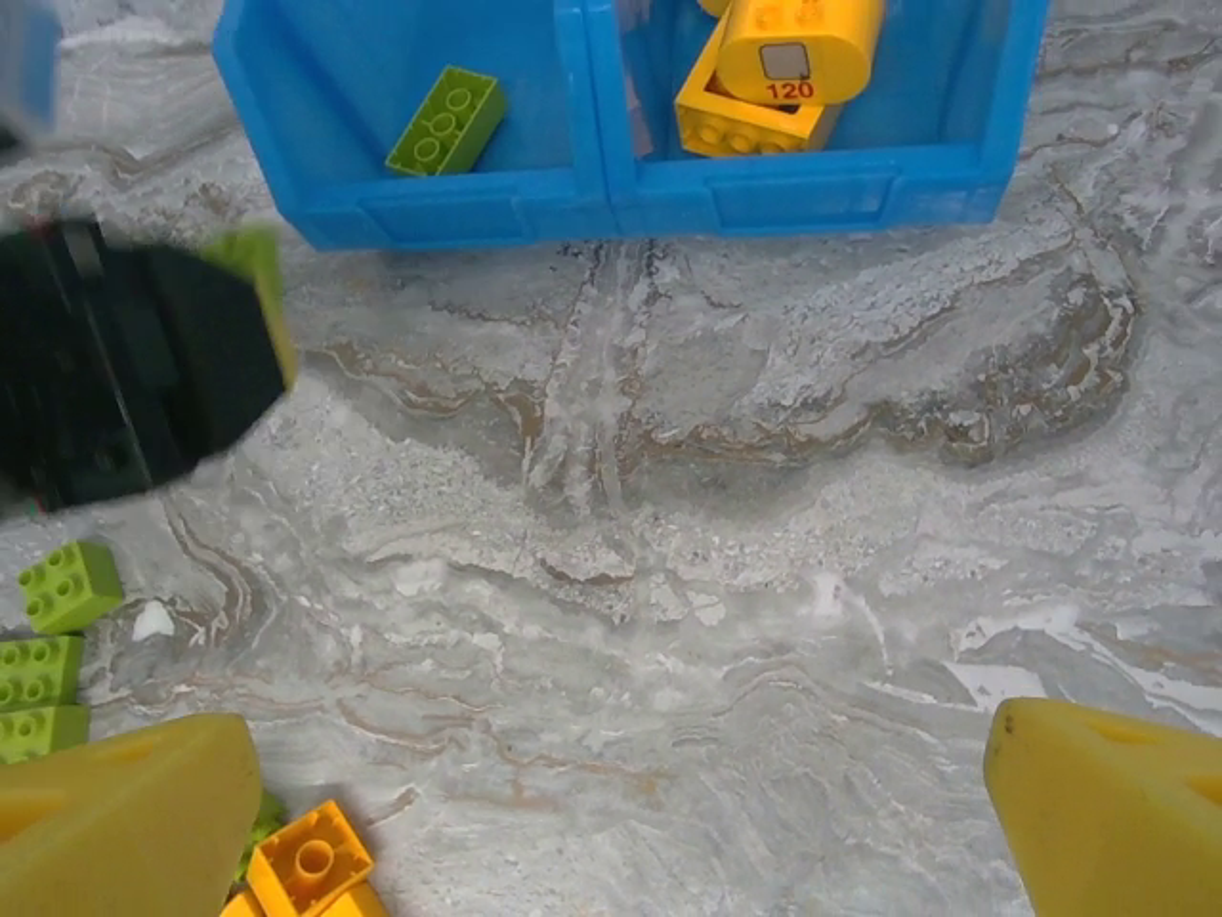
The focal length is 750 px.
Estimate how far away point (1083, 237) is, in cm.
31.4
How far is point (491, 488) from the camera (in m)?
0.332
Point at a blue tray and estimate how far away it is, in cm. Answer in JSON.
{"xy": [329, 77], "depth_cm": 35.2}
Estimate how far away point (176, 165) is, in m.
0.438
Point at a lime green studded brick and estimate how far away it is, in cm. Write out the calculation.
Position in the image: (461, 113)
Edge pixels: (418, 108), (481, 148)
Apparent span = √((481 - 418)² + (148 - 108)²) = 75 px
Physical span ≈ 3.9 cm
Distance = focal length · physical span / apparent span = 750 · 3.9 / 75 = 39.0 cm
